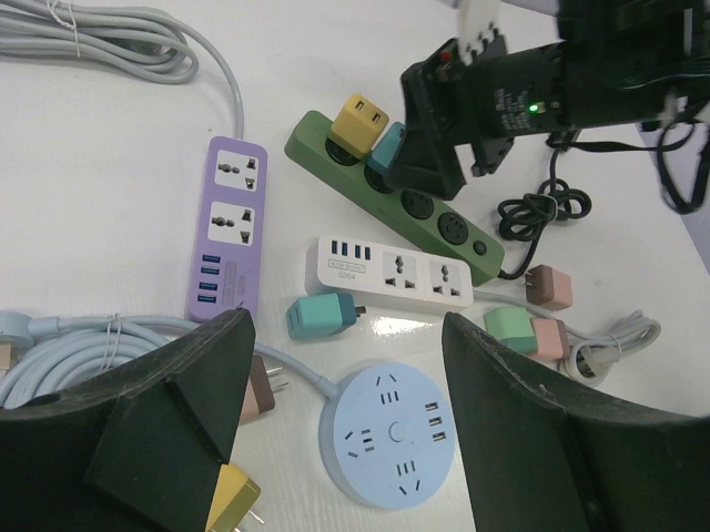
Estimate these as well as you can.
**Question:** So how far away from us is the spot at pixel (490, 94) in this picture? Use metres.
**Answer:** approx. 0.290 meters

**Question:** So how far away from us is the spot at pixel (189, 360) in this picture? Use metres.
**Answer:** approx. 0.096 meters

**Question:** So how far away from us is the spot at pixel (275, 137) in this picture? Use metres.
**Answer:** approx. 0.420 meters

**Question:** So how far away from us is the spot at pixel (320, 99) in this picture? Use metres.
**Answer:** approx. 0.463 meters

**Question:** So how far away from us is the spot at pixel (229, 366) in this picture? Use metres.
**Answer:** approx. 0.122 meters

